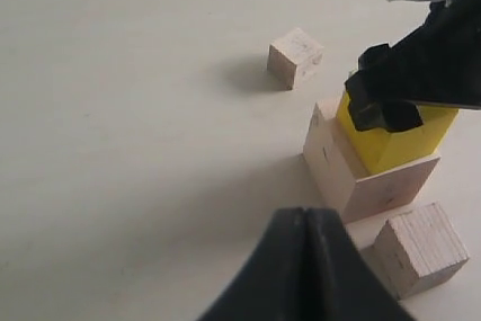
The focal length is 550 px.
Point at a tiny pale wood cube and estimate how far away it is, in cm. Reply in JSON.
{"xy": [420, 250], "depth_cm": 41.7}
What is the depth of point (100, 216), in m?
0.46
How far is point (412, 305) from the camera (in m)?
0.45
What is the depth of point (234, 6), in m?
0.64
